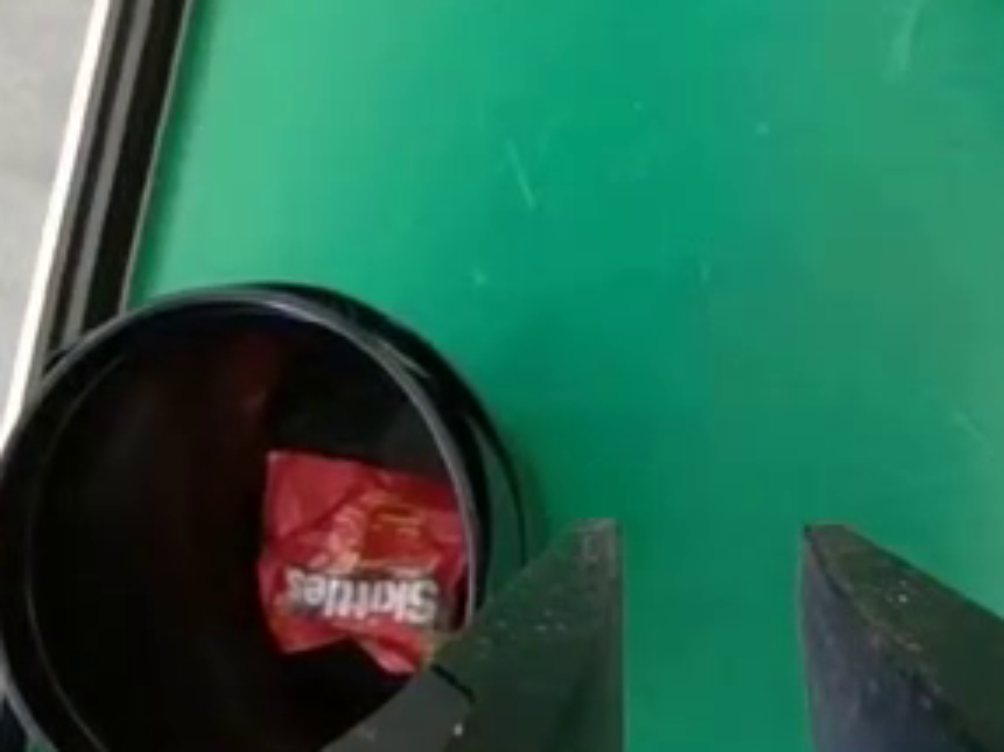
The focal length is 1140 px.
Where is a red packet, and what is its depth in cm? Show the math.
Location: (362, 564)
Endpoints: (345, 642), (376, 470)
Span in pixels = √((376 − 345)² + (642 − 470)²) = 175 px
Actual span ≈ 6.0 cm
Depth = focal length × actual span ÷ span in pixels = 1140 × 6.0 ÷ 175 = 39.1 cm
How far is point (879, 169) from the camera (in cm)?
37.5
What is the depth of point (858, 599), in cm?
8.7
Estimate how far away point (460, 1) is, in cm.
41.4
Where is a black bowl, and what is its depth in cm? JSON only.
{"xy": [47, 438], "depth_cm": 31.8}
